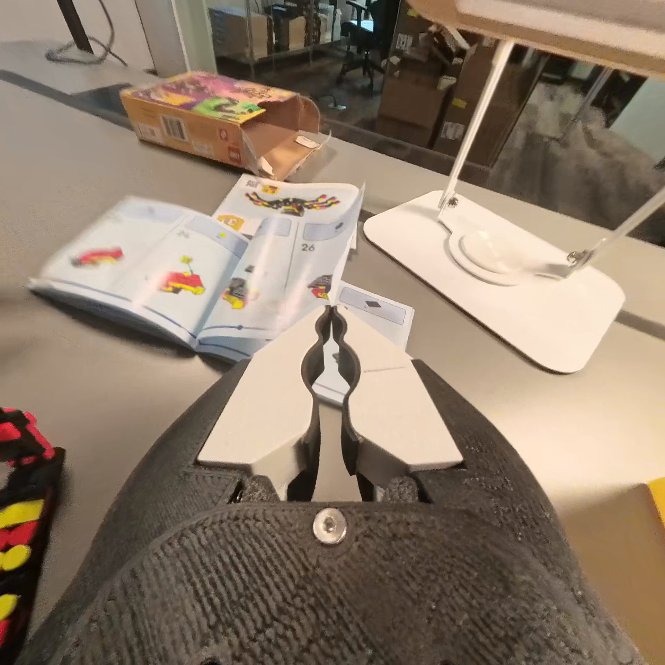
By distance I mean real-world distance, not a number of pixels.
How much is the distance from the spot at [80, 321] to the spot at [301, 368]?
About 19.0 centimeters, straight-line.
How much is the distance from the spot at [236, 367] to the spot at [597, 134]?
About 473.8 centimeters, straight-line.
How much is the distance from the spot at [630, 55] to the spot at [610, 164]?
About 368.0 centimeters, straight-line.
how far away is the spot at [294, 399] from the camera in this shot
About 8.1 centimeters from the camera.
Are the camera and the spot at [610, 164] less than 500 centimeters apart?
yes
